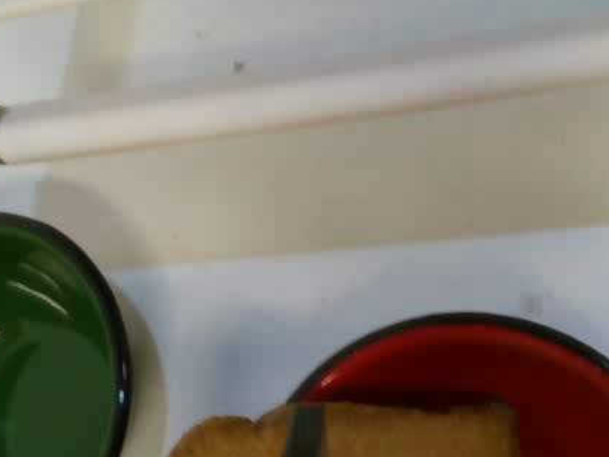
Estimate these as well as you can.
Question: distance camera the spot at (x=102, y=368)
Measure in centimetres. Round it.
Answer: 40

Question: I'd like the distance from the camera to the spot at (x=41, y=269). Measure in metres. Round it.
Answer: 0.39

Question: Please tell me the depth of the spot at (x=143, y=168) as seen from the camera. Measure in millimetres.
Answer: 433

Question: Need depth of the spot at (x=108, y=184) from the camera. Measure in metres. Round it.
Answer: 0.44

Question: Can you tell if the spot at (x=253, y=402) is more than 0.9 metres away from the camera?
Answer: No

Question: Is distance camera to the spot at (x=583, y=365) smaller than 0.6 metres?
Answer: Yes

